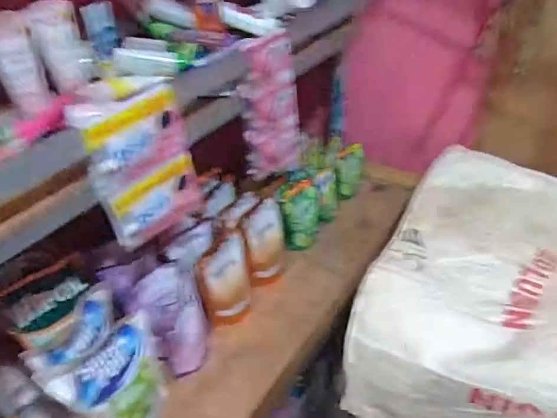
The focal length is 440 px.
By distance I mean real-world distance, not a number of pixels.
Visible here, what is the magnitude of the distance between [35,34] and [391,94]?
0.75 meters

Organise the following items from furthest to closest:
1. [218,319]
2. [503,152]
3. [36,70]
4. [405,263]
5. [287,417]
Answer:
1. [287,417]
2. [503,152]
3. [218,319]
4. [405,263]
5. [36,70]

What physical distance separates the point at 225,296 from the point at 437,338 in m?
0.37

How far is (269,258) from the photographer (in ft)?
2.92

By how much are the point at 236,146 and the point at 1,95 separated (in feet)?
1.37

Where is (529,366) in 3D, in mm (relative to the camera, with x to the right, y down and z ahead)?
(349, 219, 619)

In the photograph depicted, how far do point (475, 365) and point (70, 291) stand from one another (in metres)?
0.64

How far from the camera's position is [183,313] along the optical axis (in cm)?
73.5

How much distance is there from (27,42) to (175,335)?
49.1 cm

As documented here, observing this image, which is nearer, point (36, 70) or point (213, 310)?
point (36, 70)

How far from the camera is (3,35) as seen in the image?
1.941 ft

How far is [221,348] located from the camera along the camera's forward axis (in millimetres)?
835

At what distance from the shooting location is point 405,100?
41.60 inches

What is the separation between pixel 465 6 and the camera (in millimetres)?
911

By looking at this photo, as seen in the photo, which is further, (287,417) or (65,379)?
(287,417)

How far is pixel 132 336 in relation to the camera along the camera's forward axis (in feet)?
2.12

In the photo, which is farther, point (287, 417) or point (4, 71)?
point (287, 417)

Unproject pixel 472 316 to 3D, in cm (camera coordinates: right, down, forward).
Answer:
(29.2, 16.1, 66.9)

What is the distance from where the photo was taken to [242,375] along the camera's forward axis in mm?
834

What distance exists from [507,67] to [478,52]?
72 millimetres

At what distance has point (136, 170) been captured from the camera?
1.876 feet

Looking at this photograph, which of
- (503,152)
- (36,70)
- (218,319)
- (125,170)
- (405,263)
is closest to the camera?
(125,170)

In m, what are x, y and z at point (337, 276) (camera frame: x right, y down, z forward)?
(0.120, 0.136, 0.906)
